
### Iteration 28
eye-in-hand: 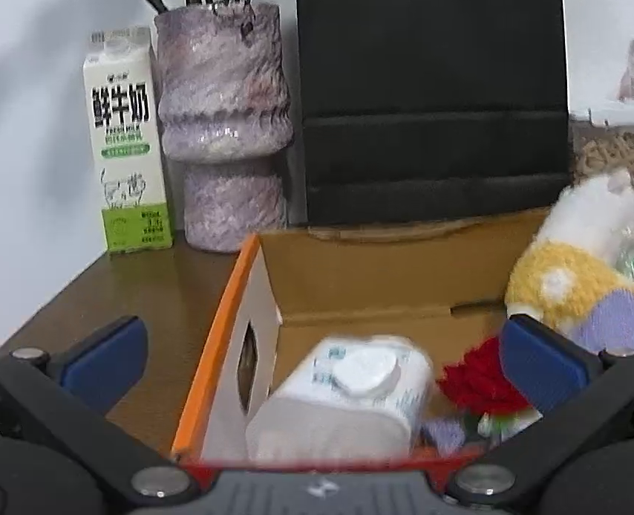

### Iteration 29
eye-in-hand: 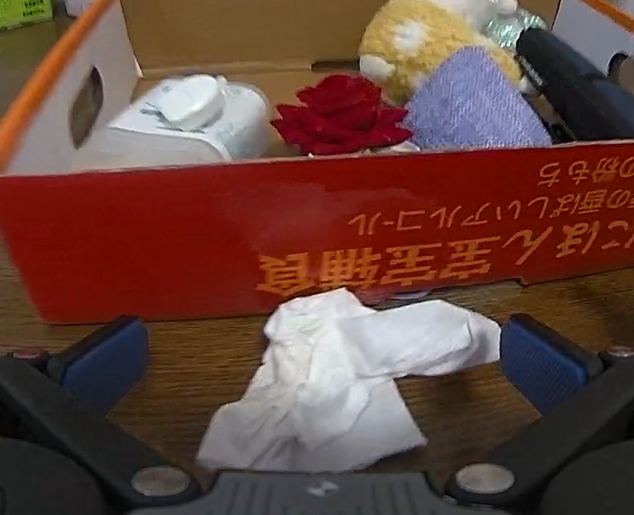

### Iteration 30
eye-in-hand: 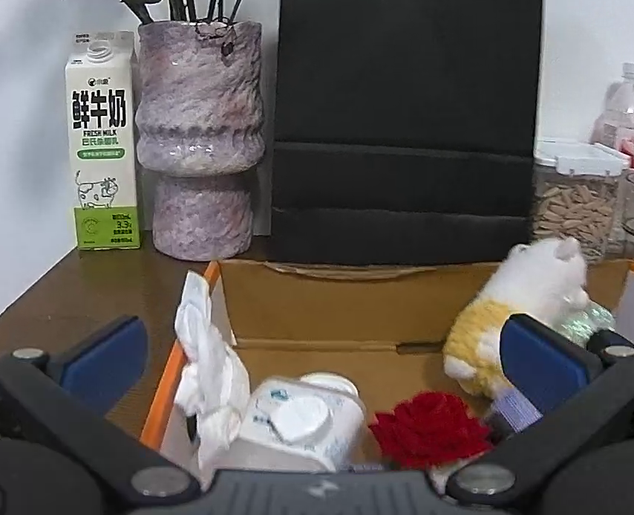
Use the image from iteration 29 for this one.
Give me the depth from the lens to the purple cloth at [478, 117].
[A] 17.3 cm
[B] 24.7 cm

[B]

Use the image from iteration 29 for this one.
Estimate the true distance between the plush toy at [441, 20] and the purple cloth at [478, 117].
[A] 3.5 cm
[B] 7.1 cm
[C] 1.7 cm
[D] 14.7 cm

[B]


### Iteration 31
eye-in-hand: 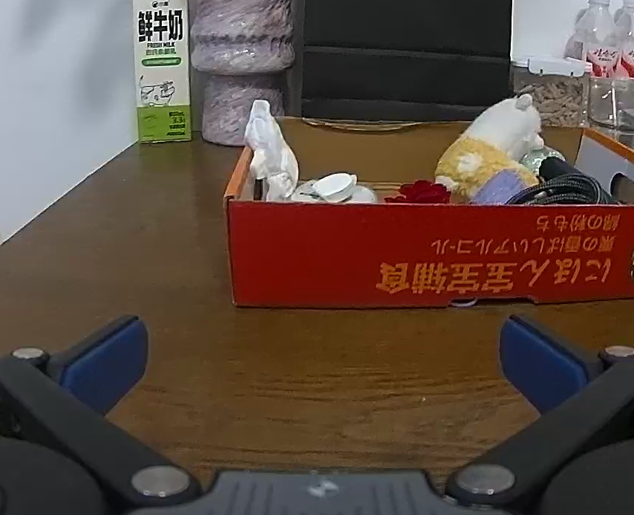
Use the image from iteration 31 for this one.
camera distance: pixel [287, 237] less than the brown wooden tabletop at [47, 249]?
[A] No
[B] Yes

[B]


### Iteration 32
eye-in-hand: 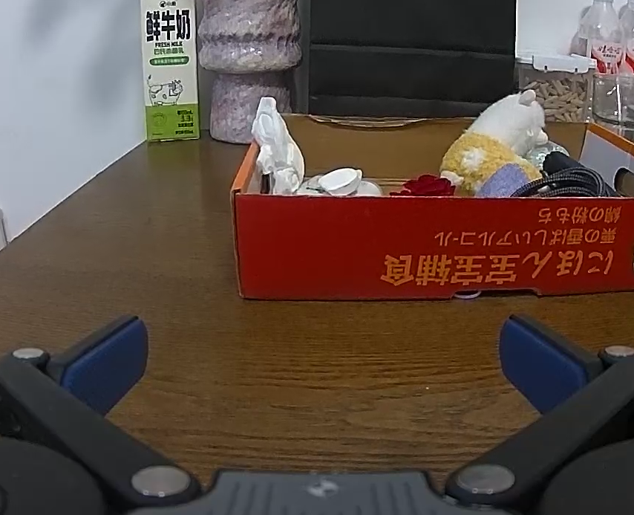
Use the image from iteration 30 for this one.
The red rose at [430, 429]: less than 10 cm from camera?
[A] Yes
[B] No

[B]

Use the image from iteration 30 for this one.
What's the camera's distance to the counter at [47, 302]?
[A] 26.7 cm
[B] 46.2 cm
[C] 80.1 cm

[B]

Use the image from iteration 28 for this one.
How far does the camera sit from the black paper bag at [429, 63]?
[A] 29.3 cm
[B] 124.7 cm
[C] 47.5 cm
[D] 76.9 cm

[C]

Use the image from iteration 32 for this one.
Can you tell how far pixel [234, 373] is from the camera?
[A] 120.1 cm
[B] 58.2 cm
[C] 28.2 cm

[C]

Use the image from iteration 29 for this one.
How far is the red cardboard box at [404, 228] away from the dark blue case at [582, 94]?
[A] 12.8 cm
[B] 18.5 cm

[A]

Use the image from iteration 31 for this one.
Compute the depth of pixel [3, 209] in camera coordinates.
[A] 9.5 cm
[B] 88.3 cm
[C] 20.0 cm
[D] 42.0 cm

[B]

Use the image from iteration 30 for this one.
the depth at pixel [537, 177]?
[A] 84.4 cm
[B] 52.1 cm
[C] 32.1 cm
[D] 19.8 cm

[B]

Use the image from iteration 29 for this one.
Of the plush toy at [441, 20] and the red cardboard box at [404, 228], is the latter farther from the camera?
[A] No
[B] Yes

[A]

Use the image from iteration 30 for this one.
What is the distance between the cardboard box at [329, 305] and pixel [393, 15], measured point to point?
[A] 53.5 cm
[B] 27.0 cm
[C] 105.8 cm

[B]

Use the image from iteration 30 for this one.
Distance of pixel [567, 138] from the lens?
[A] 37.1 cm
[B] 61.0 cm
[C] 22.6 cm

[B]

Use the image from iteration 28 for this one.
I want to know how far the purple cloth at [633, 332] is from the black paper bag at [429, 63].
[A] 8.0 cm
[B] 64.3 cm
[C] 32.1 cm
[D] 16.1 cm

[C]

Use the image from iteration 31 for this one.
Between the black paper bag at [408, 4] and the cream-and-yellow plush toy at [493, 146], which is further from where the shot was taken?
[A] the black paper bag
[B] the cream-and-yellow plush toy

[A]

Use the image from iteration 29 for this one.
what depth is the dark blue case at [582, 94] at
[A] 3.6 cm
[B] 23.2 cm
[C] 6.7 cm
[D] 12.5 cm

[B]

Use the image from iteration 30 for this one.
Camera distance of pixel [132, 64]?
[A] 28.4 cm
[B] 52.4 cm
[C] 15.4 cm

[B]

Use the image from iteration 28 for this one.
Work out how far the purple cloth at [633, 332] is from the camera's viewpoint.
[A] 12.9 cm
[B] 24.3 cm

[B]

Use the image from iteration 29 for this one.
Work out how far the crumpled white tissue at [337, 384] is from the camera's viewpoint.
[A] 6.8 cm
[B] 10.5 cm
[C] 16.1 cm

[C]

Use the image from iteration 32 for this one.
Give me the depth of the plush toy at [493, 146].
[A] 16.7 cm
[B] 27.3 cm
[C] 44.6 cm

[C]

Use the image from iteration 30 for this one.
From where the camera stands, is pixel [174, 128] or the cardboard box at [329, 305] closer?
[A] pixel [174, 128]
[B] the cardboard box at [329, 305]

[B]

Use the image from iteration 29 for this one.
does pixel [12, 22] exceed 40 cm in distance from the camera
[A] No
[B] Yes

[B]

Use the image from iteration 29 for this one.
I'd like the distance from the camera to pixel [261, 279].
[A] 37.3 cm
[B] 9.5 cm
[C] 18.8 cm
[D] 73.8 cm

[C]

